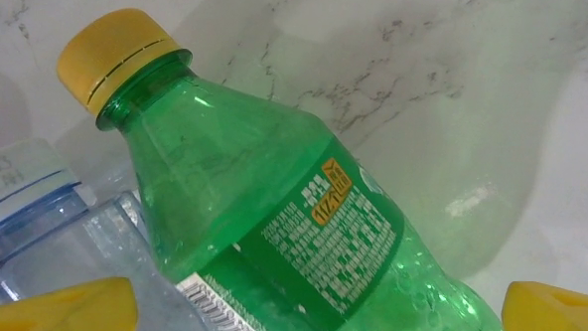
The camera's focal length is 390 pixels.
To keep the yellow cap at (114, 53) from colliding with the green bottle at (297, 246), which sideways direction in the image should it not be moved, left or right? right
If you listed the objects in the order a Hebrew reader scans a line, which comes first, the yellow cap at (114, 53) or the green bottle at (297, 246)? the green bottle
